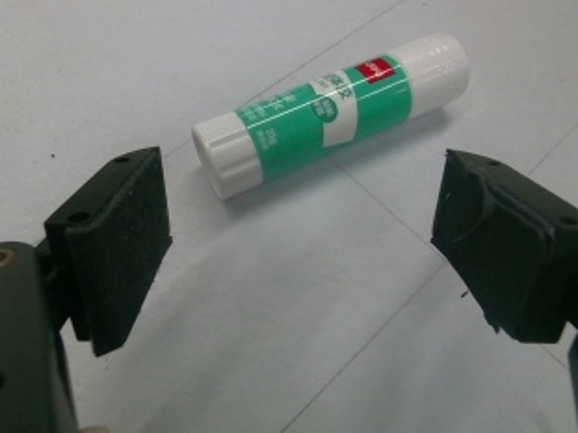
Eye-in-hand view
### Range to pixel (326, 374), in millimetres? Reply in plain English.
About 116 mm from the camera.

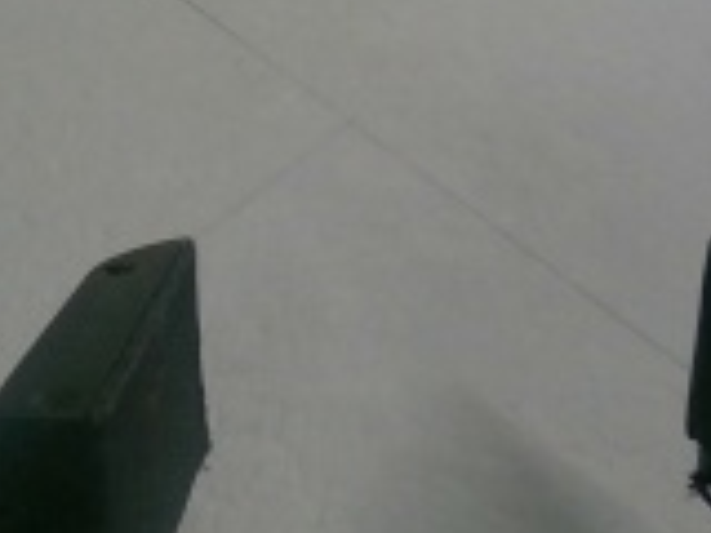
### Range to pixel (219, 19), in millimetres? Reply in plain English.
About 187 mm from the camera.

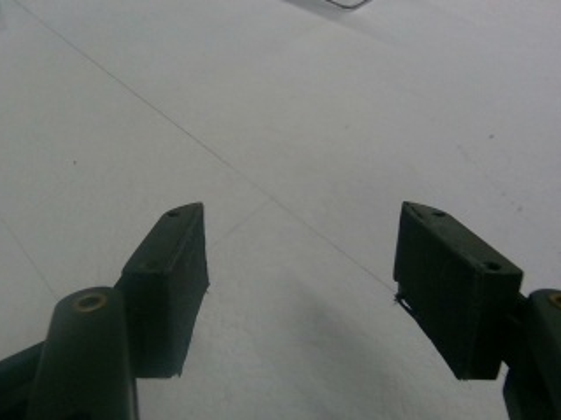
### Range to pixel (377, 398), in millimetres? Reply in plain English.
About 125 mm from the camera.

